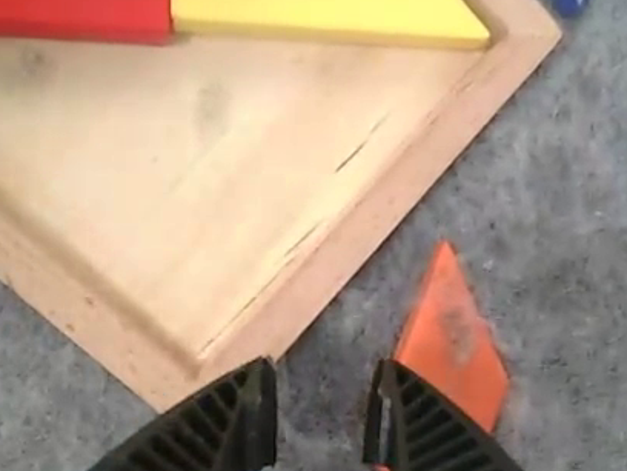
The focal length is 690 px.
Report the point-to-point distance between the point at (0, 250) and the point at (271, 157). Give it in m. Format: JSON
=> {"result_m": 0.057}
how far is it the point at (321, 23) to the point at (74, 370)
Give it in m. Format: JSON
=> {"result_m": 0.089}
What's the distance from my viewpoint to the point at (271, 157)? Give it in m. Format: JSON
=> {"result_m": 0.152}
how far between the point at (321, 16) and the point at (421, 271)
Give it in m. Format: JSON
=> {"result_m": 0.060}
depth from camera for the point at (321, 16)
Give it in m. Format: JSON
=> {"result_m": 0.148}
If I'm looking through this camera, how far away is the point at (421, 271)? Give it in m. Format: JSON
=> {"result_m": 0.159}
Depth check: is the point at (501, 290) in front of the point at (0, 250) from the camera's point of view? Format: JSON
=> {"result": false}
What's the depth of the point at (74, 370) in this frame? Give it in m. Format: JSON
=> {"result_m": 0.145}
